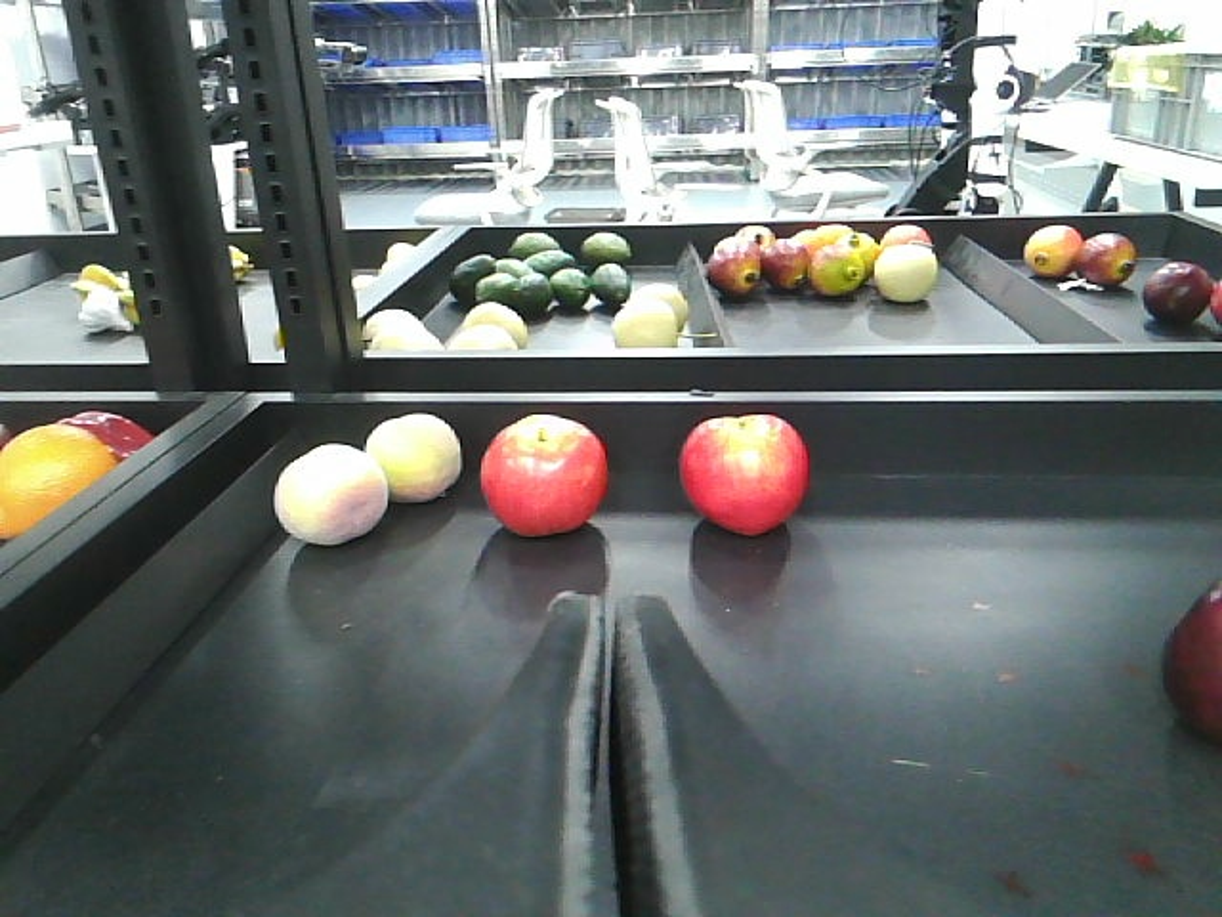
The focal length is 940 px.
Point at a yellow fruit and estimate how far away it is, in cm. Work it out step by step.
Location: (417, 449)
Edges: (397, 416), (439, 496)
Size in pixels = sqrt((439 - 397)**2 + (496 - 416)**2) = 90 px
Physical size ~ 7.5 cm
Distance from the camera = focal length * physical size / size in pixels = 940 * 7.5 / 90 = 78.3 cm
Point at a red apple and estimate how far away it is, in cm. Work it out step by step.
Location: (545, 463)
Edges: (482, 475), (608, 475)
Size in pixels = 608 - 482 = 126 px
Physical size ~ 9.7 cm
Distance from the camera = focal length * physical size / size in pixels = 940 * 9.7 / 126 = 72.4 cm
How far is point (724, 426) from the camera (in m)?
0.73
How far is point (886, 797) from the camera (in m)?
0.47
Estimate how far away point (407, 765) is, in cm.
50.9
